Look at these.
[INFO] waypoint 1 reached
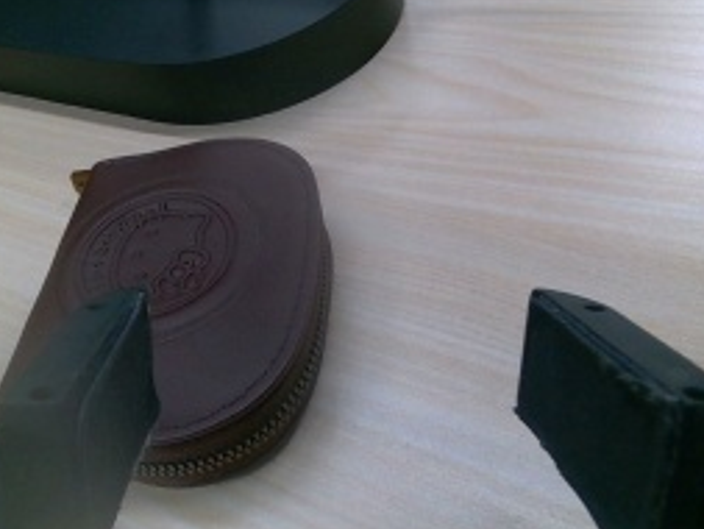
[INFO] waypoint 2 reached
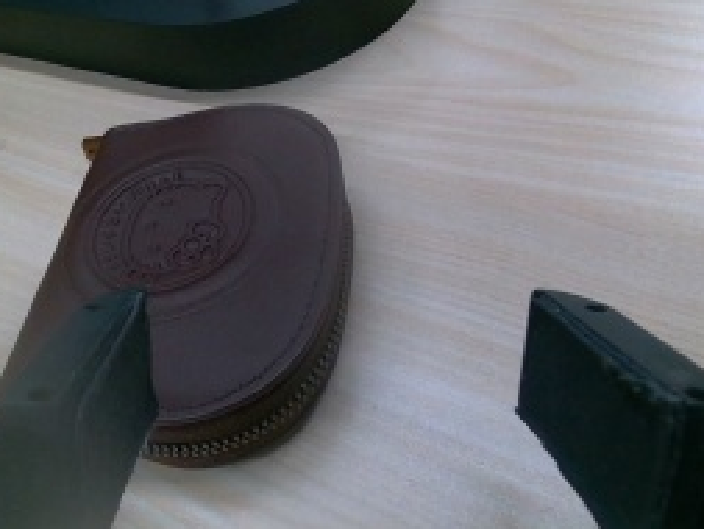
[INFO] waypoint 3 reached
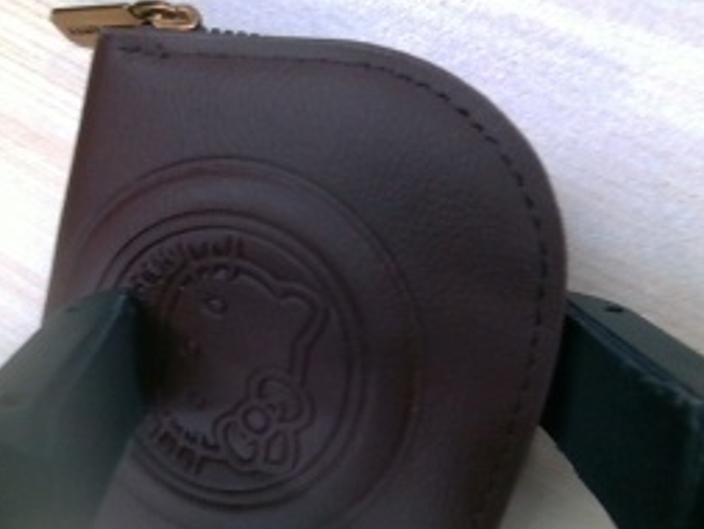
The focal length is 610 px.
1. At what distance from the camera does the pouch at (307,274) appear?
9.0cm.
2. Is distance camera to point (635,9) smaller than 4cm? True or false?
False.
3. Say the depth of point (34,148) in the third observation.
12.6cm.
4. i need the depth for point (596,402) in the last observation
7.9cm.
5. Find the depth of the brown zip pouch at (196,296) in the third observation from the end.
15.7cm.
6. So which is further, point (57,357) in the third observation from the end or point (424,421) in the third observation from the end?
Point (424,421) in the third observation from the end.
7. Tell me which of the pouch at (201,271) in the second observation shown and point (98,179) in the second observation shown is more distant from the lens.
Point (98,179) in the second observation shown.
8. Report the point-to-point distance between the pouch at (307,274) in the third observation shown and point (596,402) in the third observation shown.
4.2cm.
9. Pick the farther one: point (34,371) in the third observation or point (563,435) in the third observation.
Point (563,435) in the third observation.
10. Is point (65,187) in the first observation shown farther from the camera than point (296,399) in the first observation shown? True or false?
True.
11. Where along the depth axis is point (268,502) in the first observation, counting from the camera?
14.8cm.
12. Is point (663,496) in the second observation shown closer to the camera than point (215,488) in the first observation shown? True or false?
True.
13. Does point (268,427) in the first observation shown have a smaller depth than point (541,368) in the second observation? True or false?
False.
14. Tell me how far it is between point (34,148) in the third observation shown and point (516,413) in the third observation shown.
11.0cm.
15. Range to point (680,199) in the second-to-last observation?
17.9cm.
